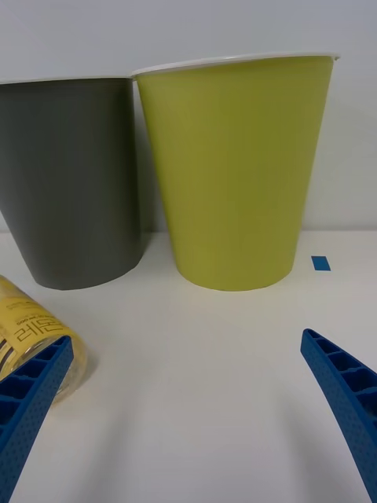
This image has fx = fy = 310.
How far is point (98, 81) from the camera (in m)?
0.291
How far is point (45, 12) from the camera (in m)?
0.406
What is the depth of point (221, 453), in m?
0.197
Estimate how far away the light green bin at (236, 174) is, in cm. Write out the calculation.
Actual size ≈ 23.0 cm
Edges: (234, 59), (265, 286)
Size in pixels = √((265 - 234)² + (286 - 59)²) = 229 px
Distance = focal length · actual size / size in pixels = 310 · 23.0 / 229 = 31.1 cm
